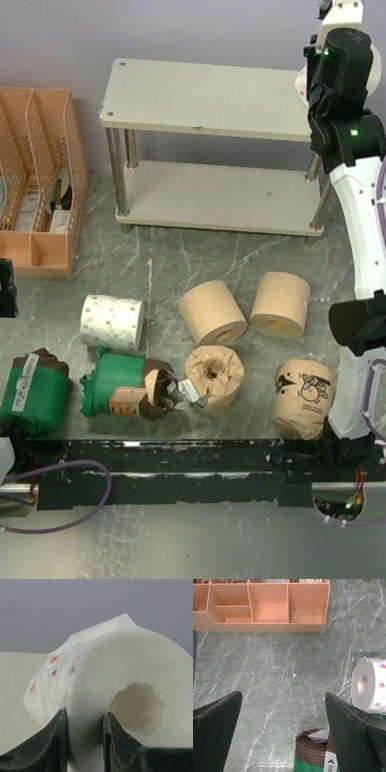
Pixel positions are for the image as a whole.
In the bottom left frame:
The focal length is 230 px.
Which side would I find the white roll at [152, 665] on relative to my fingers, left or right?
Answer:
Easy: right.
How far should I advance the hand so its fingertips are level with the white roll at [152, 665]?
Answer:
Looks like 0.027 metres.
